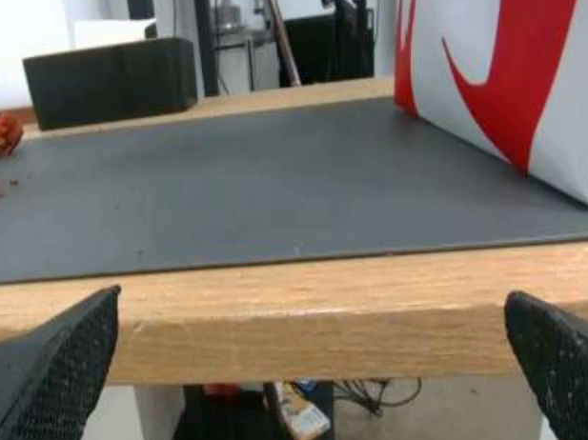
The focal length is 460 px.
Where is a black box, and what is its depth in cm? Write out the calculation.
Position in the image: (135, 79)
Endpoints: (31, 95), (195, 71)
Span in the image = sqrt((195 - 31)^2 + (95 - 71)^2) = 166 px
Actual span ≈ 23.7 cm
Depth = focal length * actual span / span in the image = 460 * 23.7 / 166 = 65.7 cm
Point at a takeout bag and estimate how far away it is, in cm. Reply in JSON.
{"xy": [567, 52], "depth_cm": 19.1}
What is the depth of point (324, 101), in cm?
56.9
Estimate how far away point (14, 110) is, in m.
0.798
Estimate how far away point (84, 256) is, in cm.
22.0
